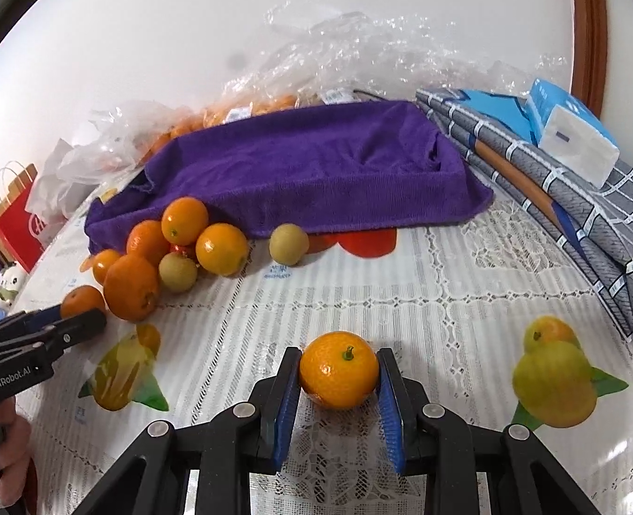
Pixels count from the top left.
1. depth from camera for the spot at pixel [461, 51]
Approximately 33.5 cm.
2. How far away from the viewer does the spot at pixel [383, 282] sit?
The spot at pixel [383, 282] sits about 15.9 cm away.
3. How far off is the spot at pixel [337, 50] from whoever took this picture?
It's roughly 38.0 cm from the lens.
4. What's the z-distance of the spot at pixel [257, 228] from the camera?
Estimated at 19.9 cm.
